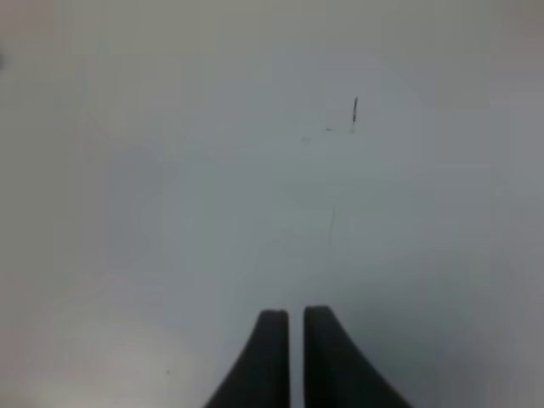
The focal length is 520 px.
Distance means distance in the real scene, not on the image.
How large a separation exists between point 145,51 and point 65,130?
80 mm

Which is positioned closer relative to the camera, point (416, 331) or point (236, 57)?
point (416, 331)

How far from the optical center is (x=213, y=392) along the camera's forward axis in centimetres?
30.3

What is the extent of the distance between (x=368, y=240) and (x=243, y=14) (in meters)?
0.19

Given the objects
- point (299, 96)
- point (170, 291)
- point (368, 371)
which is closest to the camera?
point (368, 371)

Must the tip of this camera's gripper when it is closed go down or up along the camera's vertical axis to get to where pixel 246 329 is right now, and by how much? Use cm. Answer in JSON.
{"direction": "down", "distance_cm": 4.6}

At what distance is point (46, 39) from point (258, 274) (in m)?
0.22

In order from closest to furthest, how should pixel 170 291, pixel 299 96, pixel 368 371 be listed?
pixel 368 371 < pixel 170 291 < pixel 299 96

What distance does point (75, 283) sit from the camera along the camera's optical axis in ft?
1.04

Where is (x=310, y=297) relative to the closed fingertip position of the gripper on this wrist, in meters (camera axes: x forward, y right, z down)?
(0.205, 0.021, 0.028)

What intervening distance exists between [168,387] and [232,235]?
0.321 feet

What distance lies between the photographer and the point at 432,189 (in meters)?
0.35

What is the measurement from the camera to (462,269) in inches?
13.33

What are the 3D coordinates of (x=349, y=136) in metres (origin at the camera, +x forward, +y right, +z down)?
(0.363, 0.053, -0.048)

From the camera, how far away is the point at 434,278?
1.100ft

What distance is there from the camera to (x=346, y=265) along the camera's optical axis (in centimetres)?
33.4

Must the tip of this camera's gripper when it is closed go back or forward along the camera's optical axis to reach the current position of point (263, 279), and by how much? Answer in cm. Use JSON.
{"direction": "forward", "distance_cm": 20.6}

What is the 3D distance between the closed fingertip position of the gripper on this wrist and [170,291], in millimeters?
211

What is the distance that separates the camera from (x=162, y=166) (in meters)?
0.34

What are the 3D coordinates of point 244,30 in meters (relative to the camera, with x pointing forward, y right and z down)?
(0.383, -0.022, -0.129)

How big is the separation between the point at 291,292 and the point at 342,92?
0.15 meters

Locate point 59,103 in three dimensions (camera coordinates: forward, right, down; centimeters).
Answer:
(35.3, -14.4, -6.9)

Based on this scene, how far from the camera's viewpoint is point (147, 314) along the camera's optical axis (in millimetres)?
313

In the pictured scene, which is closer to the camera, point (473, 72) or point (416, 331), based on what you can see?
point (416, 331)

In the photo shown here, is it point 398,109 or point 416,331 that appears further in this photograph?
point 398,109

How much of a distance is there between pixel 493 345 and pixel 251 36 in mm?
267

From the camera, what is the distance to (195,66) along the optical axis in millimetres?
370
